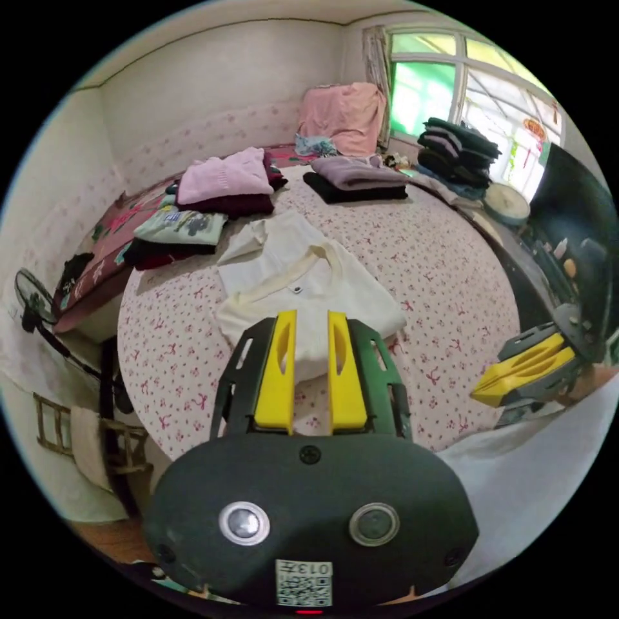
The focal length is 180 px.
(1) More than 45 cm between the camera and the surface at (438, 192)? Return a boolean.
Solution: True
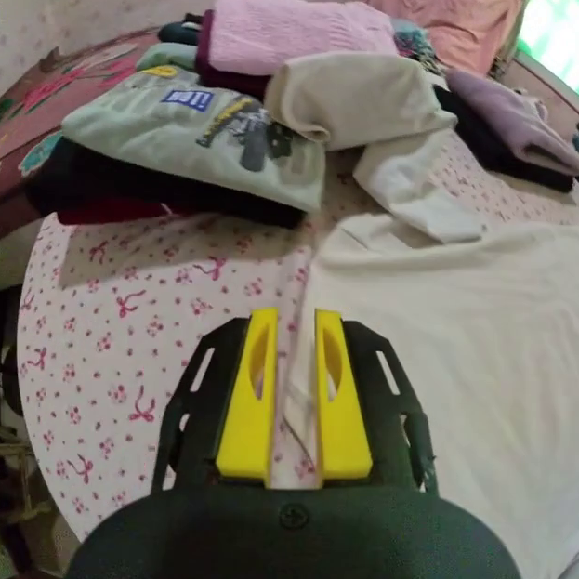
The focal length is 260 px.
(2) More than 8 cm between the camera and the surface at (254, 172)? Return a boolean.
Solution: True
